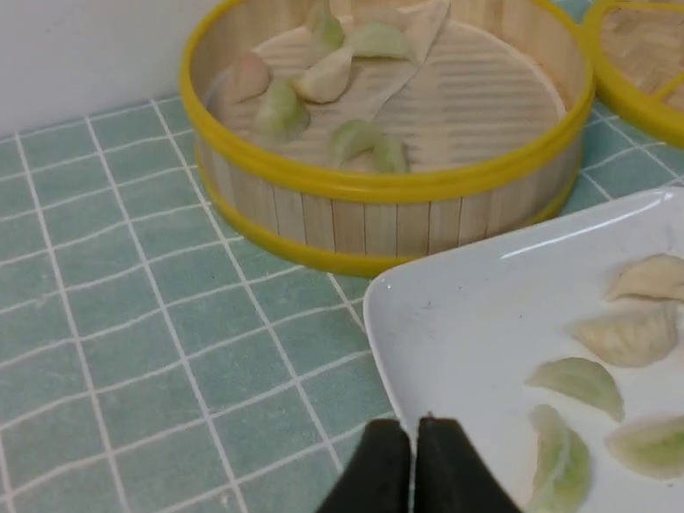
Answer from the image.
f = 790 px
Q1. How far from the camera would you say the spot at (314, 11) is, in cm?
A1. 58.9

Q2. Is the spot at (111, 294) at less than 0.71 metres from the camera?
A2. yes

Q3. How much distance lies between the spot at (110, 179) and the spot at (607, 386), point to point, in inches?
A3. 13.3

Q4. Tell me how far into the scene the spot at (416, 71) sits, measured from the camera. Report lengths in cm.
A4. 55.9

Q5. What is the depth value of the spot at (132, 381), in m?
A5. 0.415

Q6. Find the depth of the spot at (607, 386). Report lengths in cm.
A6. 39.0

